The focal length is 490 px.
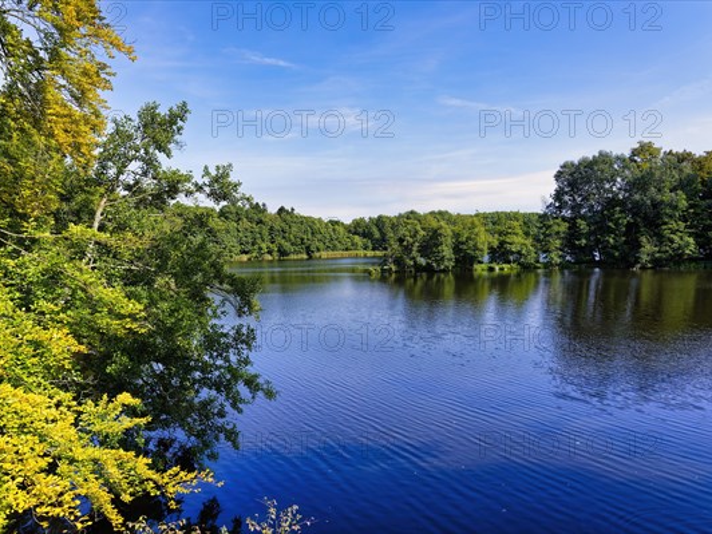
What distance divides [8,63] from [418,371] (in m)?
22.1

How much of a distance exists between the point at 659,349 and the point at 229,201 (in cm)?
2527

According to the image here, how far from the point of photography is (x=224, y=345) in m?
14.9

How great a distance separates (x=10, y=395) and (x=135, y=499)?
31.3 feet

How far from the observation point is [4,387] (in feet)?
20.0

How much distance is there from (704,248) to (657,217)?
363 inches

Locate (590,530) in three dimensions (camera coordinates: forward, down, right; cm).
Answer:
(1231, 649, 577)

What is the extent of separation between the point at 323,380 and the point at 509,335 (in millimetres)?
15283

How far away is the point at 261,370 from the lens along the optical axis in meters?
26.7

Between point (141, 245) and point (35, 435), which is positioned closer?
point (35, 435)

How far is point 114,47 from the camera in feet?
32.0

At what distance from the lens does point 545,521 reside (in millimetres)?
12811

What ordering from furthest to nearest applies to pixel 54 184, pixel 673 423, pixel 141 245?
pixel 673 423, pixel 141 245, pixel 54 184

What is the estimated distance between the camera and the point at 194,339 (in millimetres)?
13320

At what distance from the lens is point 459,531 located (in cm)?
1242

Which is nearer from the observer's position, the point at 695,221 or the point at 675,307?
the point at 675,307

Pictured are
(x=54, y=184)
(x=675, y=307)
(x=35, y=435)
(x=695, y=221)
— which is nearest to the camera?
(x=35, y=435)

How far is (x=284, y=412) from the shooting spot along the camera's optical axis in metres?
20.7

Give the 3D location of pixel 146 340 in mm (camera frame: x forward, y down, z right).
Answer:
(12619, 1906, -5426)

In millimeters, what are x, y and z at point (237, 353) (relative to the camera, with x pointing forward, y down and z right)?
(15052, 2673, -3645)

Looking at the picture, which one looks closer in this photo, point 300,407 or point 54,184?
point 54,184

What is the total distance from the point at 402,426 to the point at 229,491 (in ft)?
23.6

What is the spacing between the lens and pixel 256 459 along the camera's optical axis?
1651cm
